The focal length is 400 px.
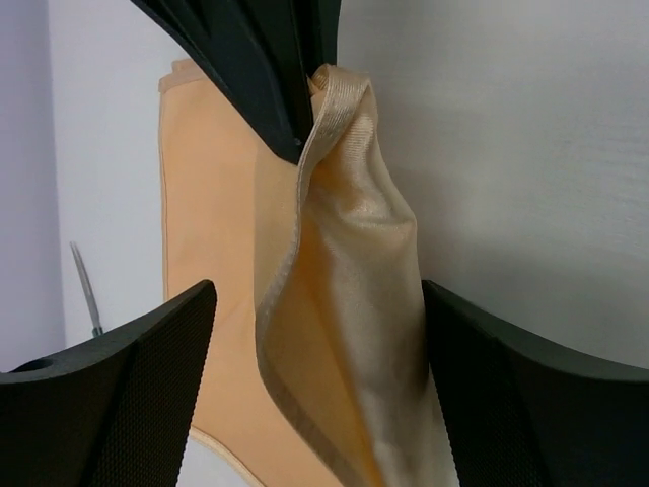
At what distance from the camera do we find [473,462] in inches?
3.68

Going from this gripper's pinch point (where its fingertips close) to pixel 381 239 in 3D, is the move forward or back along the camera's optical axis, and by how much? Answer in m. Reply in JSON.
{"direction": "back", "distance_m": 0.038}

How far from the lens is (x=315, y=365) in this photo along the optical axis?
0.117 m

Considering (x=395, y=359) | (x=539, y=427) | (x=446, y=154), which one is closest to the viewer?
(x=539, y=427)

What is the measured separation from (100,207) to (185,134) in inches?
8.22

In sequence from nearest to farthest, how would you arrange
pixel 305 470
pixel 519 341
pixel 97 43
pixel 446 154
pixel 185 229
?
1. pixel 519 341
2. pixel 446 154
3. pixel 305 470
4. pixel 185 229
5. pixel 97 43

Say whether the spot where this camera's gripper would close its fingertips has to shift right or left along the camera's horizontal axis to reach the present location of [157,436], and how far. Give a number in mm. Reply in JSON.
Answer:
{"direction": "left", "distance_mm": 35}

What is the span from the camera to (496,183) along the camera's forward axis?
12.6 centimetres

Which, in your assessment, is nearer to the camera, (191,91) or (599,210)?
(599,210)

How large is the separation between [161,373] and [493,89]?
0.407 feet

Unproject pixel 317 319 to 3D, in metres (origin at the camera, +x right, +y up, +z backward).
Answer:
(-0.002, -0.021, -0.116)

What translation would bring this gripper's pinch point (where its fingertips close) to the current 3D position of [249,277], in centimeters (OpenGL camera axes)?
(-3.9, 0.0, -7.6)

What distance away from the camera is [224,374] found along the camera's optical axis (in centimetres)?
25.4

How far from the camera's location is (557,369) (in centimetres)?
6.5

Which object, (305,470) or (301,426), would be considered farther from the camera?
(305,470)

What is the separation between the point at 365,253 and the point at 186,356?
0.057 m

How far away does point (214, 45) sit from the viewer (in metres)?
0.089

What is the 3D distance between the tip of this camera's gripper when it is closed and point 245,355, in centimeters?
10.6

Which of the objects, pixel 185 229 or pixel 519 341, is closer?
pixel 519 341

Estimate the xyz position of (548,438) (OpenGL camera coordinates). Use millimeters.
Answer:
(36, -31, -63)

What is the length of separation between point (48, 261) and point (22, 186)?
0.112 meters

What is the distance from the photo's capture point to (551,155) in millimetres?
114

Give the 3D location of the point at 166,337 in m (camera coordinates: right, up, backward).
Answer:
(-0.040, -0.023, -0.101)

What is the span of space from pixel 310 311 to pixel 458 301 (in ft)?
0.144

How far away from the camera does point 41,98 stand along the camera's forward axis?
1.633ft

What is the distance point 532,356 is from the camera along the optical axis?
0.246 ft
